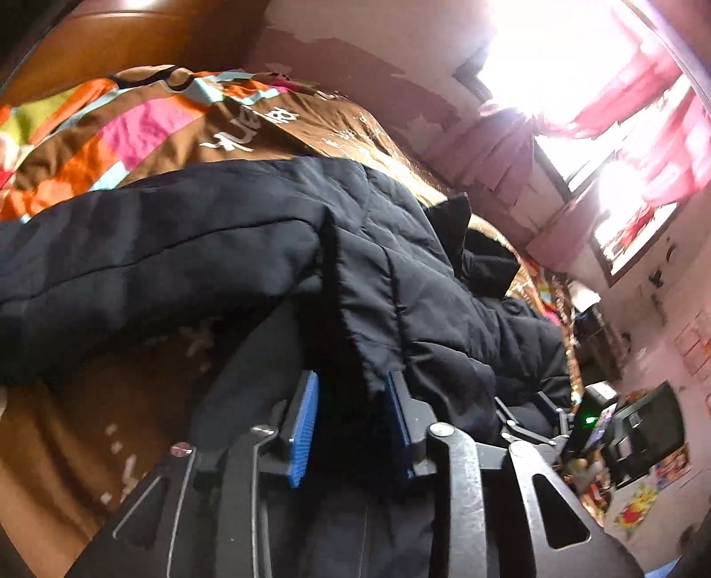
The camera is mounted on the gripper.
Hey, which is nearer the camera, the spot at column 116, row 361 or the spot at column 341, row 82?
The spot at column 116, row 361 is in front.
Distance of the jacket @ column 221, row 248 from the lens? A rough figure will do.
The depth is 115 mm.
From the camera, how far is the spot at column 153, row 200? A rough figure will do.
Depth: 122 mm.
